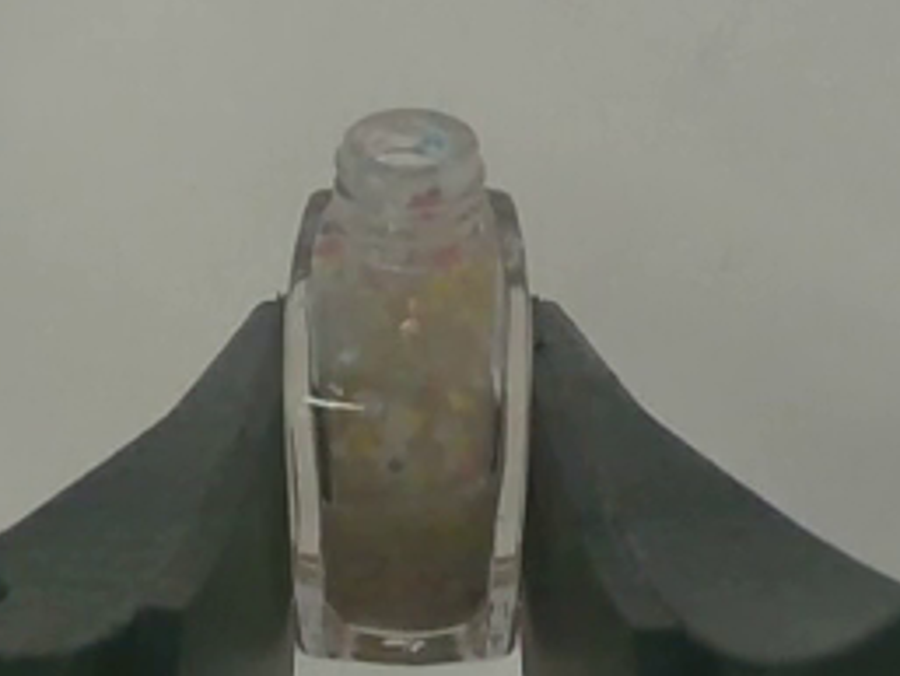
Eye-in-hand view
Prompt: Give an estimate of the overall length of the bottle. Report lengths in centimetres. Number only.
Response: 4.8

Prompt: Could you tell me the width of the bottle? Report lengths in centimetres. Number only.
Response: 2.0

